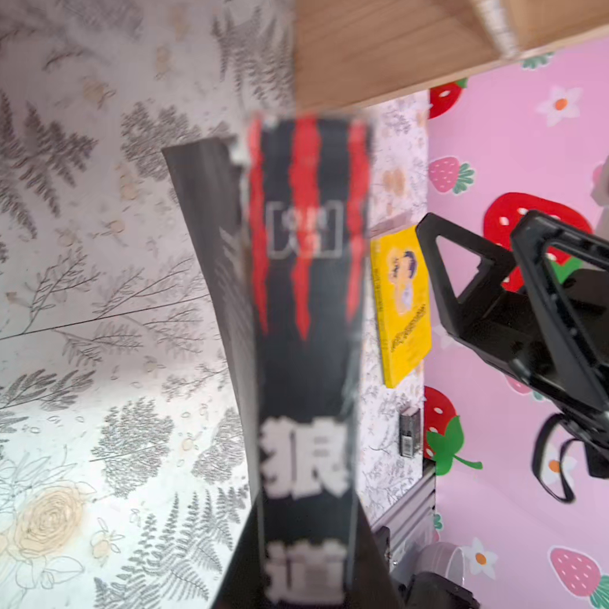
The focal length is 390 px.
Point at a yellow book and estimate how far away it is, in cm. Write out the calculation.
Pixel: (399, 270)
Endpoints: (395, 232), (410, 372)
Apparent size = √((410 − 395)² + (372 − 232)²) = 141 px
True size ≈ 21.1 cm
Distance = focal length × true size ÷ apparent size = 390 × 21.1 ÷ 141 = 58.4 cm
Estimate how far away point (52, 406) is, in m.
0.23
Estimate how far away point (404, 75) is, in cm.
34.4
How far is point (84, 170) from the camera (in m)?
0.24
